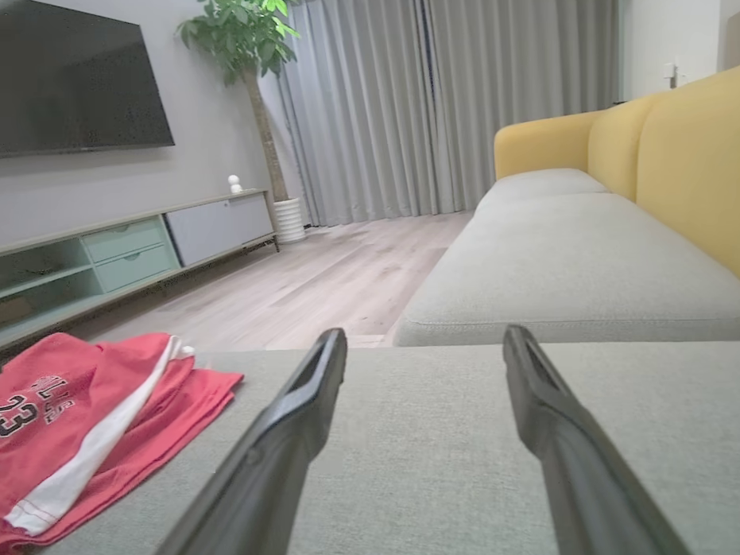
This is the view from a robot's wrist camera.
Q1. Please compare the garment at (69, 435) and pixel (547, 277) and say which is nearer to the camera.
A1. The garment at (69, 435) is nearer.

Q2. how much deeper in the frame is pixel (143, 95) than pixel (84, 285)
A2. by 0.55 m

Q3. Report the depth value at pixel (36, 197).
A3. Its depth is about 2.12 m.

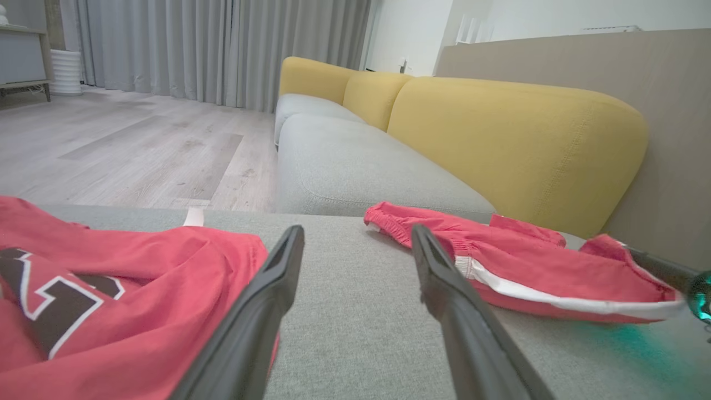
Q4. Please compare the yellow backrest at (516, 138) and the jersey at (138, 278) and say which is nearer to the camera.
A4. The jersey is nearer.

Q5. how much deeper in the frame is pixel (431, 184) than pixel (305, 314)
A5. by 0.50 m

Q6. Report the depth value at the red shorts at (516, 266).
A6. Its depth is about 0.27 m.

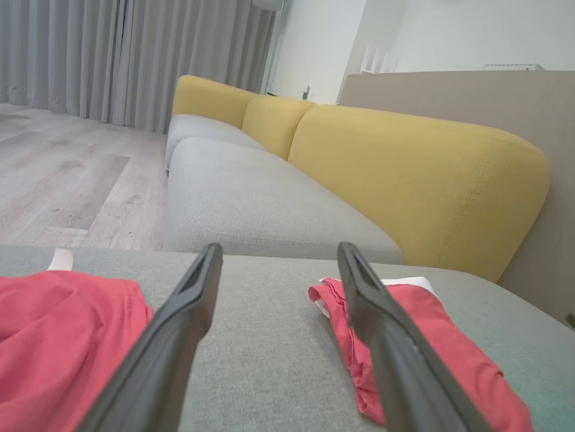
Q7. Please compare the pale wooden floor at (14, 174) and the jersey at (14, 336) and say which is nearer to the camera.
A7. The jersey is nearer.

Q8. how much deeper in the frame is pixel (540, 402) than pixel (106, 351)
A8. by 0.08 m

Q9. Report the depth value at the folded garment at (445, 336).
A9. Its depth is about 0.27 m.

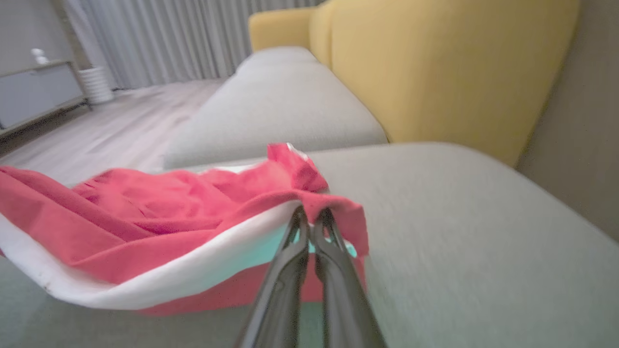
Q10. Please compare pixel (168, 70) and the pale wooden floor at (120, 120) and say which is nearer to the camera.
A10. The pale wooden floor at (120, 120) is nearer.

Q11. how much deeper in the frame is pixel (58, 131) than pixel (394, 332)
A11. by 1.79 m

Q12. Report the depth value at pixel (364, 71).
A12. Its depth is about 0.80 m.

